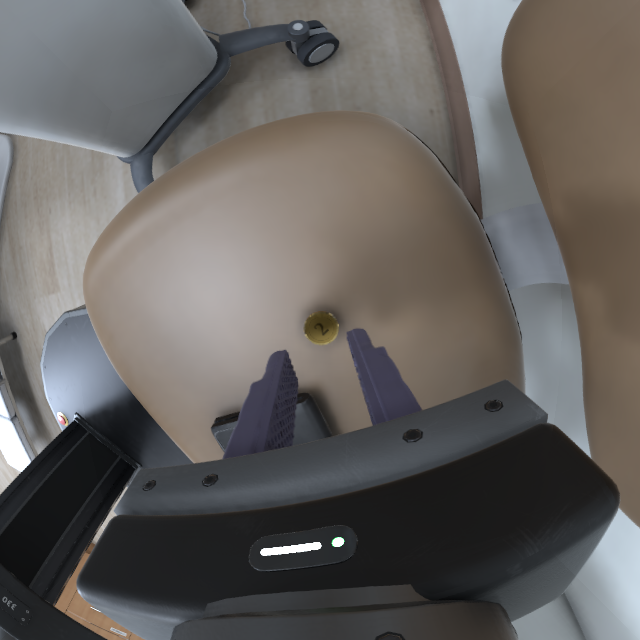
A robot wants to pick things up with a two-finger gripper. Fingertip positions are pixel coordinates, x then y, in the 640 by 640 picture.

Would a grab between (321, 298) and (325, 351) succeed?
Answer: Yes

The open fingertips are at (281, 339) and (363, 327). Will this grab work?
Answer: Yes

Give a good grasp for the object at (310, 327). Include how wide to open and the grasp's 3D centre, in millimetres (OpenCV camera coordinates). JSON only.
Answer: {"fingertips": [[288, 326], [353, 325]], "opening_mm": 46, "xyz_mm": [1, 4, 221]}

